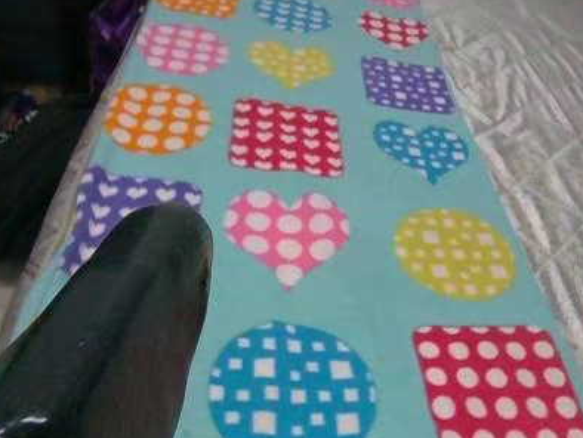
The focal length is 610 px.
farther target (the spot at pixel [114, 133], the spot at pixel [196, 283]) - the spot at pixel [114, 133]
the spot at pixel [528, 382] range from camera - 20 in
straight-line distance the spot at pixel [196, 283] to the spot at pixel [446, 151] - 28 in
